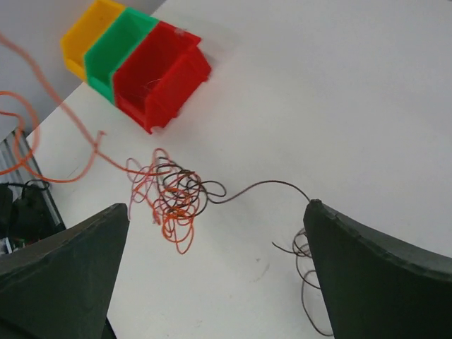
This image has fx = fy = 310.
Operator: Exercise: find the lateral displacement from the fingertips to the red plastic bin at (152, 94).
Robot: Left 10.6 centimetres.
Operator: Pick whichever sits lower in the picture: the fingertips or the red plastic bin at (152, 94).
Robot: The fingertips.
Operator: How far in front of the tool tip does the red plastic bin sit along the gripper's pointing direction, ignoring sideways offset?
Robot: Approx. 33.1 centimetres.
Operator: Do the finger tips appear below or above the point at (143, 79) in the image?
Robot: Below.
